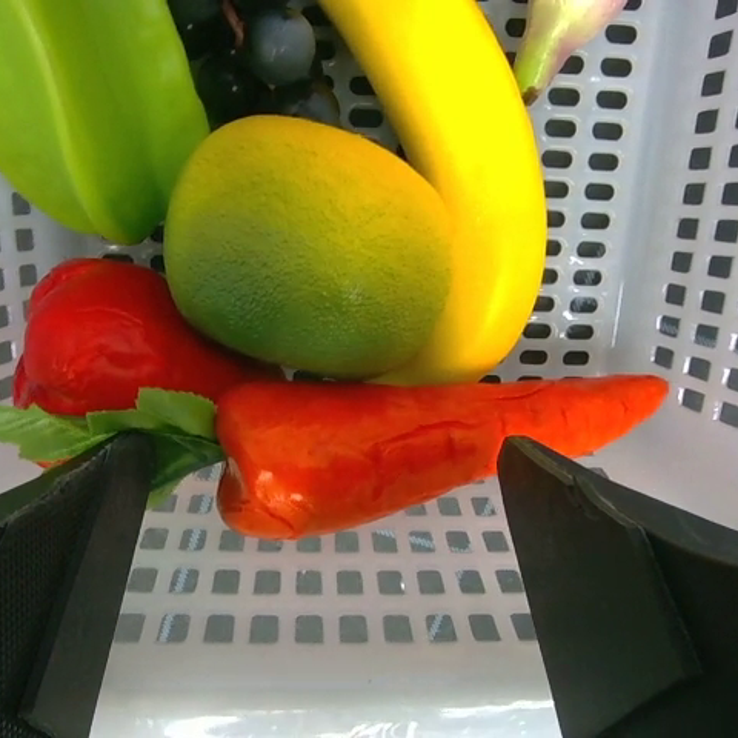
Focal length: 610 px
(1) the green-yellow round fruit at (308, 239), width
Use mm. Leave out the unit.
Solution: 69
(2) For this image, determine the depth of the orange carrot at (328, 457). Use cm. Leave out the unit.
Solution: 13.9
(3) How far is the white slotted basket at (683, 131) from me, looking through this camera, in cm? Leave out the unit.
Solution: 18.3
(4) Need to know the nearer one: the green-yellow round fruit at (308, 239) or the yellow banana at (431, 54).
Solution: green-yellow round fruit
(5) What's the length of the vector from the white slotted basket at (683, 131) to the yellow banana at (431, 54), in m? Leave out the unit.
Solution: 0.088
